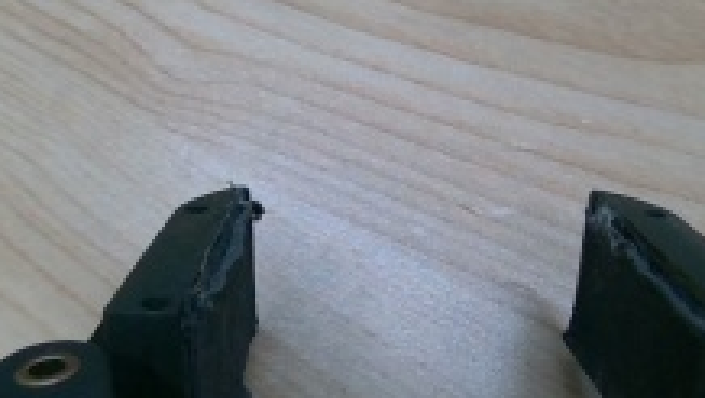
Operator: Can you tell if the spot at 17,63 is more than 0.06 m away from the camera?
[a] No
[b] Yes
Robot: [b]
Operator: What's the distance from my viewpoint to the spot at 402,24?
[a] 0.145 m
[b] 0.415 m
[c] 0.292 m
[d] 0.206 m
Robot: [a]
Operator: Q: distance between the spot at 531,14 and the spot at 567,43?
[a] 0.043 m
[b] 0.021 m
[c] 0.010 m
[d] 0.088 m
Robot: [c]
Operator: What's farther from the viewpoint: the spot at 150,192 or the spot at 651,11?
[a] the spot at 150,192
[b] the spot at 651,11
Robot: [b]
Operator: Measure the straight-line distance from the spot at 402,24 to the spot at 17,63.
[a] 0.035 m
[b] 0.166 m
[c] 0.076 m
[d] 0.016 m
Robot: [c]
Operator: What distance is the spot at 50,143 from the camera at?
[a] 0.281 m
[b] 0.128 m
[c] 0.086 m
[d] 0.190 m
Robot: [b]
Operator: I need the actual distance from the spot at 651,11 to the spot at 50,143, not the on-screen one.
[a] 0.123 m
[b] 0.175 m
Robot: [a]
